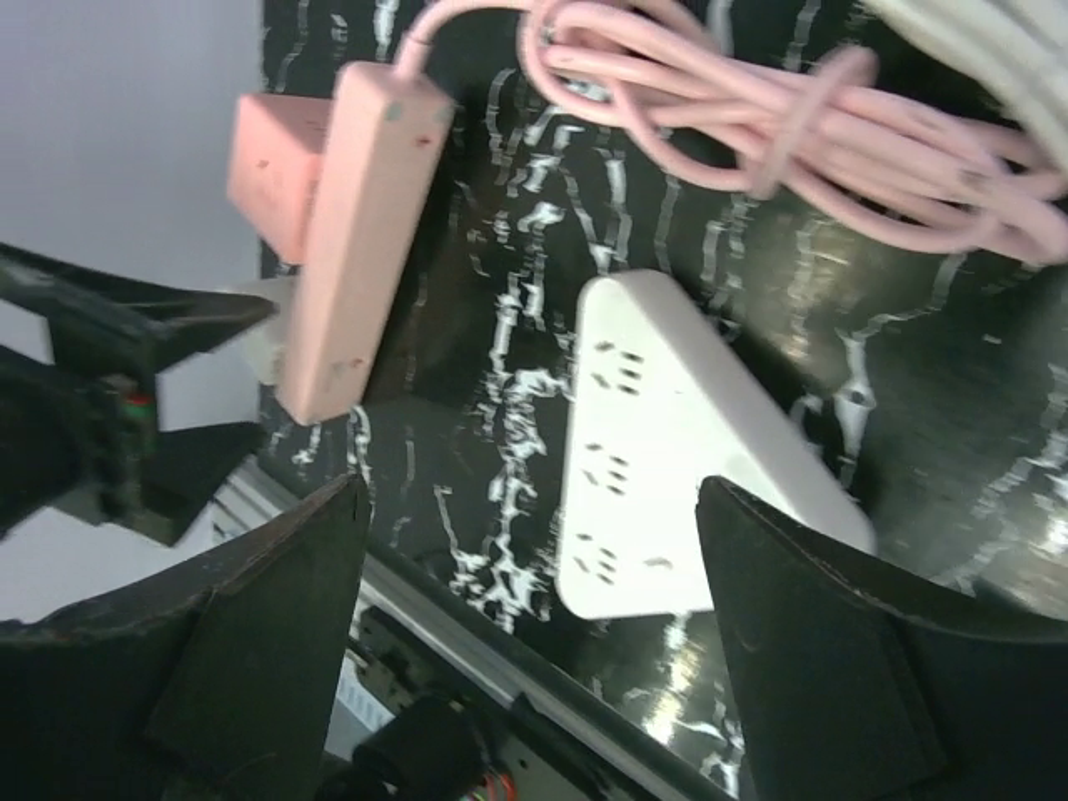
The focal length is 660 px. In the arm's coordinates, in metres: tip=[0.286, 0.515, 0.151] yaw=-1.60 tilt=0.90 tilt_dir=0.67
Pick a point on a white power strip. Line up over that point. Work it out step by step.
White power strip: at (670, 413)
Where the gripper would land: (710, 415)
Offset right in the picture ≈ -0.017 m
Offset up in the picture ≈ -0.002 m
Picture right, in the arm's axes = (cos(yaw), sin(yaw)) = (cos(-1.60), sin(-1.60)) = (-0.029, -1.000)
Picture up, in the arm's axes = (-sin(yaw), cos(yaw)) = (1.000, -0.029)
Move = offset right * picture right + offset up * picture up = -0.017 * (-0.029, -1.000) + (-0.002) * (1.000, -0.029) = (-0.002, 0.017) m
New position = tip + move = (0.286, 0.515) + (-0.002, 0.017) = (0.284, 0.532) m
Length of the move = sqrt((-0.002)^2 + 0.017^2) = 0.017 m
Lined up before moving (within 0.02 m)? 0.017 < 0.02, so yes
